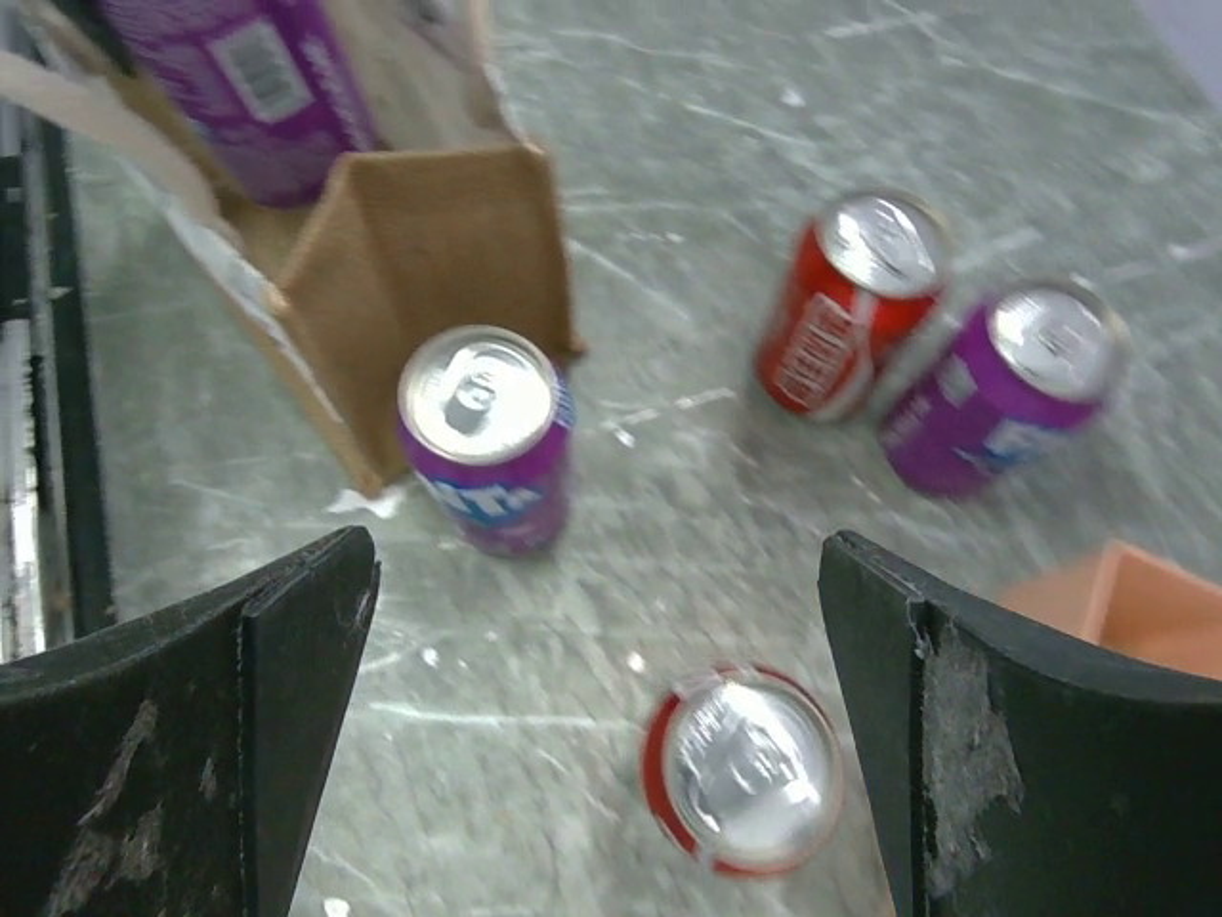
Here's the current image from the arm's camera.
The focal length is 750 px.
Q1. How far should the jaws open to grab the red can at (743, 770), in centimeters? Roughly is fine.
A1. Just about 6 centimeters.

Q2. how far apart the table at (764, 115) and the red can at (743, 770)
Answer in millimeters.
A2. The distance is about 398 millimeters.

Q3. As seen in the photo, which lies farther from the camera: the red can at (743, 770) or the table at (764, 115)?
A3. The farther one is the table.

